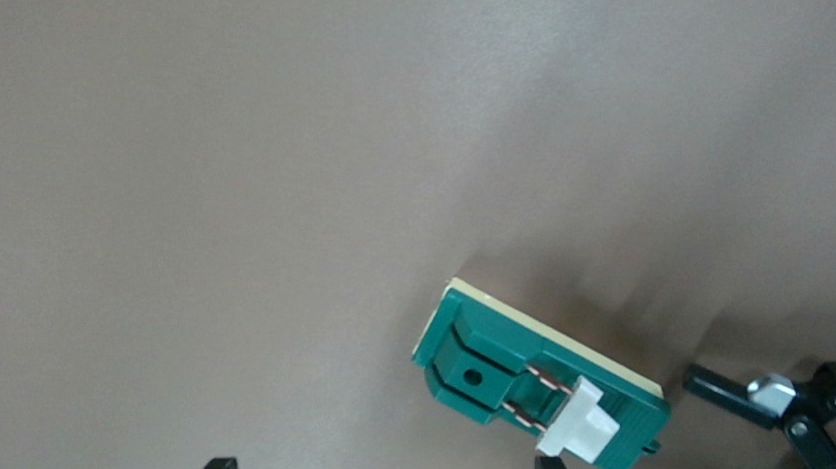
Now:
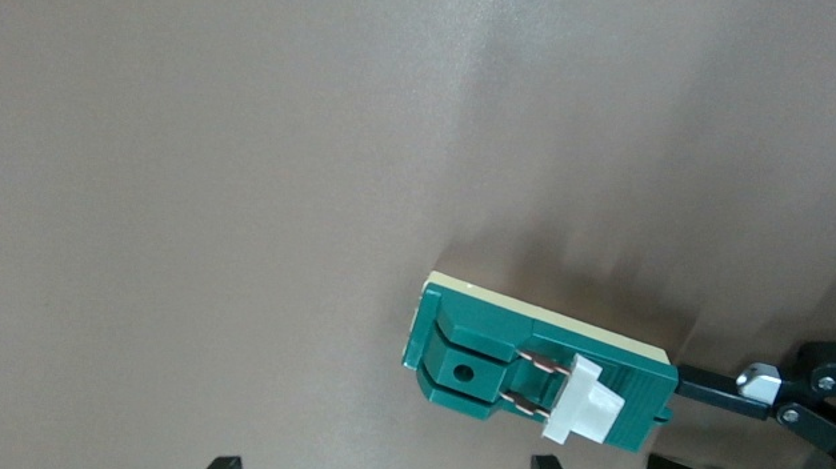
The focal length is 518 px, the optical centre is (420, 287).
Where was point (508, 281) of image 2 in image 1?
[524, 298]
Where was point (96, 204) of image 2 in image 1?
[138, 162]
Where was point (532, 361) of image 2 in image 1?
[538, 376]
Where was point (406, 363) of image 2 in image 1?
[415, 360]
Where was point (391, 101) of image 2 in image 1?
[443, 112]
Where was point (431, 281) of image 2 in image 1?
[452, 287]
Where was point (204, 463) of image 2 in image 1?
[196, 429]
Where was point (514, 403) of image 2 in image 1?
[514, 413]
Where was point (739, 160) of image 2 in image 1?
[757, 219]
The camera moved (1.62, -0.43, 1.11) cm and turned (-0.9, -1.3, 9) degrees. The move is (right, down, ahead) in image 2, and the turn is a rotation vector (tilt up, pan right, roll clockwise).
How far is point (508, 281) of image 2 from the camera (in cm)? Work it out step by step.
Match in image 1: (524, 298)
Lens distortion: small
Corrected for the turn = (524, 298) rotated by (0.9, 1.3, -9) degrees = (536, 273)
Parallax in x = 536 - 508 = 28 px
Pixels from centre = 536 - 420 = 116 px
Depth = (focal length * move right - pixels from centre * move ahead) / parallax = (518 * 1.62 - 116 * 1.11) / 28 = (839.16 - 128.76) / 28 = 710.4 / 28 = 25.4 cm
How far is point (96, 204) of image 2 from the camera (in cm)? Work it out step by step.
Match in image 1: (138, 162)
Lens distortion: small
Corrected for the turn = (138, 162) rotated by (0.9, 1.3, -9) degrees = (136, 199)
Parallax in x = 136 - 96 = 40 px
Pixels from centre = 136 - 420 = -284 px
Depth = (focal length * move right - pixels from centre * move ahead) / parallax = (518 * 1.62 - (-284) * 1.11) / 40 = (839.16 - (-315.24)) / 40 = 1154.4 / 40 = 28.9 cm
